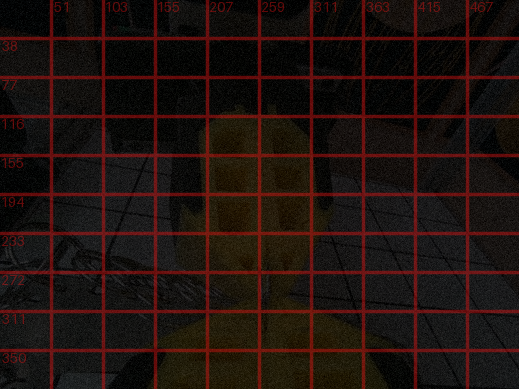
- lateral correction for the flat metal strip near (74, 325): Left
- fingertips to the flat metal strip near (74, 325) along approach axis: 6 inches
